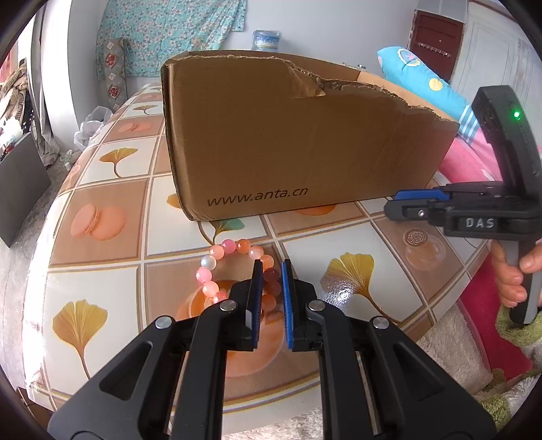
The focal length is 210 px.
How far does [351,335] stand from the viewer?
0.058m

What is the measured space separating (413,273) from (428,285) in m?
0.020

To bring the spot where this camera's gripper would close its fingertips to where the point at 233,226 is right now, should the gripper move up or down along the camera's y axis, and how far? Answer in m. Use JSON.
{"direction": "up", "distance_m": 0.026}

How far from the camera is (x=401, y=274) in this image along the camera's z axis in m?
0.142

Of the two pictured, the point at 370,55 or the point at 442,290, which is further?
the point at 370,55

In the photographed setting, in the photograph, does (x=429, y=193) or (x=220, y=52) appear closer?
(x=429, y=193)

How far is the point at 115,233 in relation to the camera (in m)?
0.129

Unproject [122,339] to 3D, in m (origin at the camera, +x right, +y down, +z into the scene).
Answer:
(-0.087, 0.072, 0.080)

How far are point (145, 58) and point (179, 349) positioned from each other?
208.4 centimetres

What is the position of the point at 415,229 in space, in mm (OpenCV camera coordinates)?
(150, 16, 181)

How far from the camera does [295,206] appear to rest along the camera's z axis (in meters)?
0.172

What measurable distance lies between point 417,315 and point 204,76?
20.4 centimetres

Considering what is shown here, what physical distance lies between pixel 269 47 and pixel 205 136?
1.896 metres

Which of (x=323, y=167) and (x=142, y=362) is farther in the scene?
(x=323, y=167)

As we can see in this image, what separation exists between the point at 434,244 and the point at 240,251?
19.8 cm

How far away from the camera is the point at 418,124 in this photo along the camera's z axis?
13.7 cm

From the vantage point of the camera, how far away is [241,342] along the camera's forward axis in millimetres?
64

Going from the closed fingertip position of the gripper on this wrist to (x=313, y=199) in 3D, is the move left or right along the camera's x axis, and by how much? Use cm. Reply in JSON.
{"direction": "right", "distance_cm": 3.5}

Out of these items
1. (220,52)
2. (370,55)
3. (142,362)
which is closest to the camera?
(142,362)

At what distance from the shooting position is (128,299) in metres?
0.099

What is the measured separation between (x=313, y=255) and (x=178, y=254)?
9.5cm

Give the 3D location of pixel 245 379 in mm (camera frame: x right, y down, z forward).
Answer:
(-14, 86, 83)

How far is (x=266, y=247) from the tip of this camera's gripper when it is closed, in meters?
0.020

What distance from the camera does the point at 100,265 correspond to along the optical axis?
10.7cm

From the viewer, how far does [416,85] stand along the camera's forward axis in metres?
0.531

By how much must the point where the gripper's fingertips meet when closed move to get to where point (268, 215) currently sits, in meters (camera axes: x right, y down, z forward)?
(-0.003, -0.035, 0.038)

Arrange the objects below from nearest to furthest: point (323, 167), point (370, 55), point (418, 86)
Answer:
point (323, 167)
point (418, 86)
point (370, 55)
